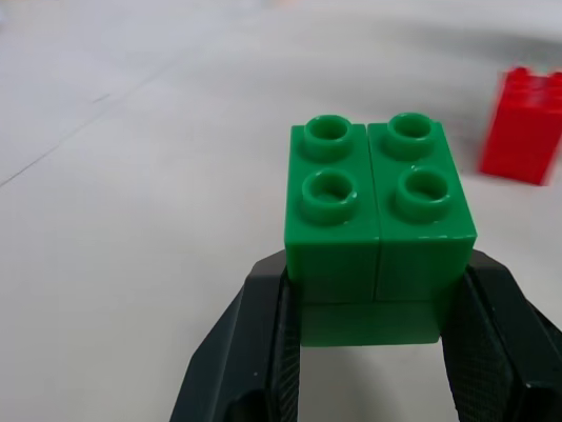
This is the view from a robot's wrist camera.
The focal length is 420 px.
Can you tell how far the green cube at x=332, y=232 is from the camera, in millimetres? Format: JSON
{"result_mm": 73}
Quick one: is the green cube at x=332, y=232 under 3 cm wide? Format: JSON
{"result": true}
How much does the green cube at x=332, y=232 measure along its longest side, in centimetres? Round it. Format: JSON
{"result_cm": 4}
